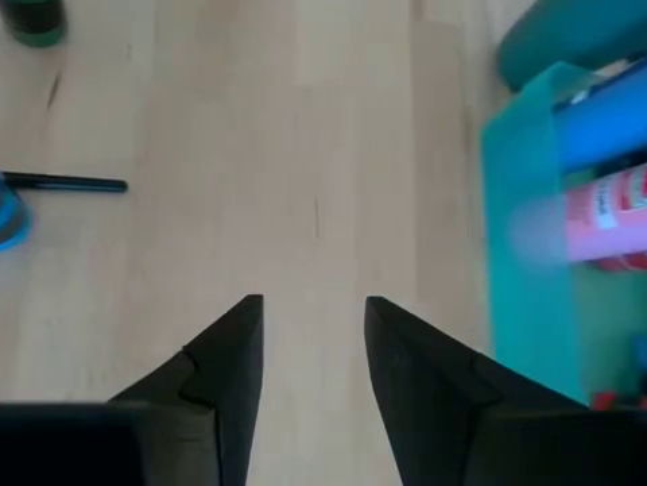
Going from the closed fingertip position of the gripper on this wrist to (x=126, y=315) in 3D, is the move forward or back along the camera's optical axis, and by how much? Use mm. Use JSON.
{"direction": "forward", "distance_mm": 117}

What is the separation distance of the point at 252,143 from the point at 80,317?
14.4 cm

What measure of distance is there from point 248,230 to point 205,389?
20.8 cm

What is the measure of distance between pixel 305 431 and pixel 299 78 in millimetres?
226

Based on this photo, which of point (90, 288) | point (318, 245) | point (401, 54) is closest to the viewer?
point (90, 288)

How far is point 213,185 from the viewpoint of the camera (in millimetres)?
260

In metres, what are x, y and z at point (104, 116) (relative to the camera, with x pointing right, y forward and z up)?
(-0.128, 0.242, 0.073)

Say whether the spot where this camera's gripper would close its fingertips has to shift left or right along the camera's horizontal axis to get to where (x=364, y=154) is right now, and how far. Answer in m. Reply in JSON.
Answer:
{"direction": "right", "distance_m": 0.029}

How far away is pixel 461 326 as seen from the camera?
31.2 cm

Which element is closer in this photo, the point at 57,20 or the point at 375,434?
the point at 57,20

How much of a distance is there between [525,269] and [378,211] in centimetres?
10.1

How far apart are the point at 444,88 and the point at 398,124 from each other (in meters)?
0.06

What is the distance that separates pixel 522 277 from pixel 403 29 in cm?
20.5

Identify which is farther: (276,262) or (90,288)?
(276,262)

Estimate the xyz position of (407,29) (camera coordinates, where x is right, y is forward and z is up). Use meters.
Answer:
(0.065, 0.347, 0.167)

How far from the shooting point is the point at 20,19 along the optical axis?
213 millimetres

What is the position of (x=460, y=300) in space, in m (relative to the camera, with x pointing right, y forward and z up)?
(0.094, 0.316, -0.040)

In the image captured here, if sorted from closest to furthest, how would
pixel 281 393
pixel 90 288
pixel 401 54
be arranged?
pixel 90 288
pixel 281 393
pixel 401 54

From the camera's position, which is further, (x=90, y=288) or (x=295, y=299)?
(x=295, y=299)

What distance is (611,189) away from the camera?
276 millimetres

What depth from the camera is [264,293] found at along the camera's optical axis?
0.26m

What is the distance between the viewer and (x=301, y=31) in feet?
1.01

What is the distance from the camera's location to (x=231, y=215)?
0.857ft

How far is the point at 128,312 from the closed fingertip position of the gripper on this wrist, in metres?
0.16

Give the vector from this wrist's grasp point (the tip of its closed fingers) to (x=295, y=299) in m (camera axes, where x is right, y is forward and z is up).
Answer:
(-0.017, 0.158, -0.016)

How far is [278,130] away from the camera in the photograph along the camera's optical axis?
0.28 meters

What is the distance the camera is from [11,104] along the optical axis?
0.22 m
